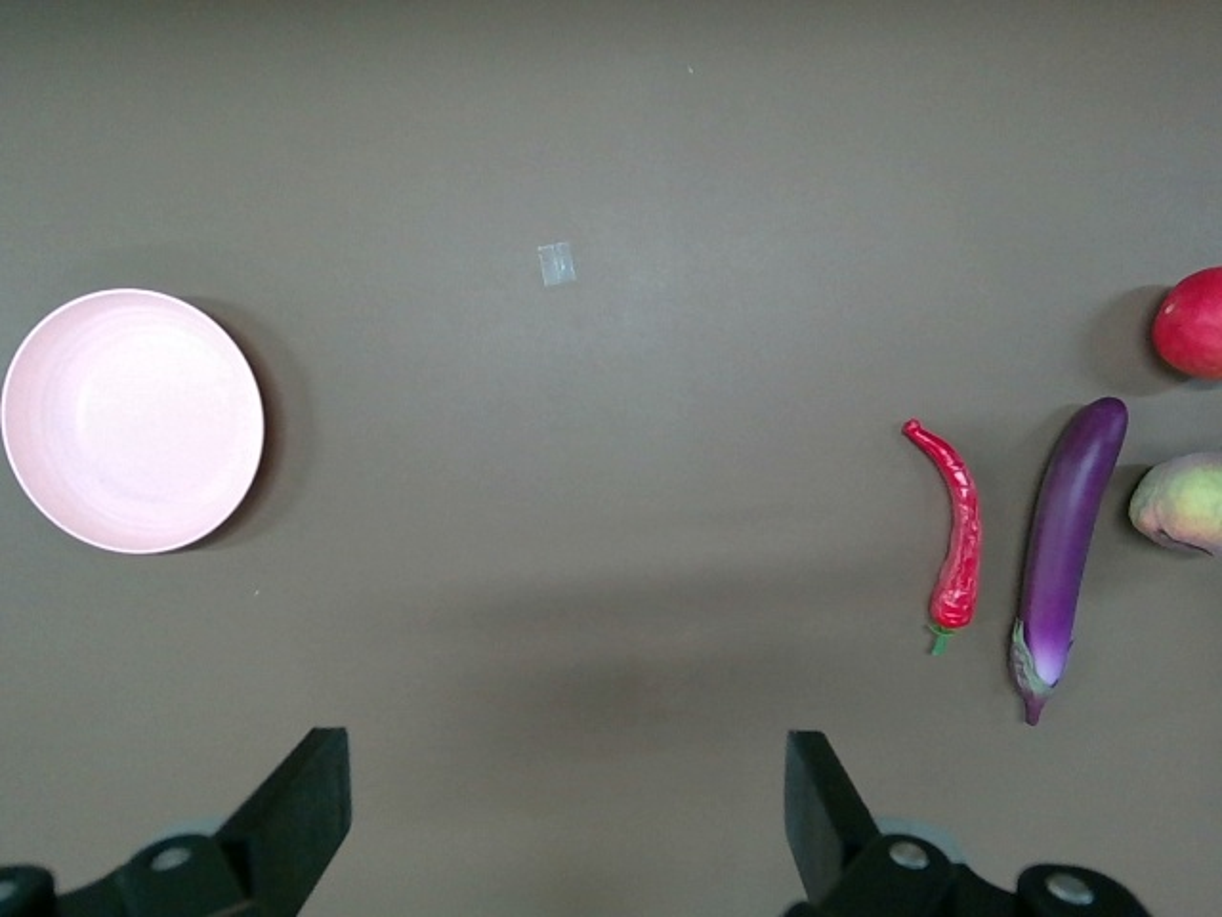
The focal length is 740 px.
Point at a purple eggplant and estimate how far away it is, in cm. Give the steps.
Location: (1075, 478)
Edge pixels: (1022, 696), (1098, 400)
Size in the image = √((1098 − 1022)² + (696 − 400)²) = 306 px
True size ≈ 22.6 cm
Distance = focal length × true size ÷ size in the image = 740 × 22.6 ÷ 306 = 54.7 cm
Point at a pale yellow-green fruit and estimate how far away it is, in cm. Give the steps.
Location: (1177, 497)
Edge pixels: (1175, 459), (1175, 547)
Size in the image = 547 − 459 = 88 px
True size ≈ 6.2 cm
Distance = focal length × true size ÷ size in the image = 740 × 6.2 ÷ 88 = 52.1 cm
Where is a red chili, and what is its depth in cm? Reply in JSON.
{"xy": [951, 602], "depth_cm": 54.4}
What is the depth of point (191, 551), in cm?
58.6
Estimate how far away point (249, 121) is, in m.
0.558
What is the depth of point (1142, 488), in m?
0.538
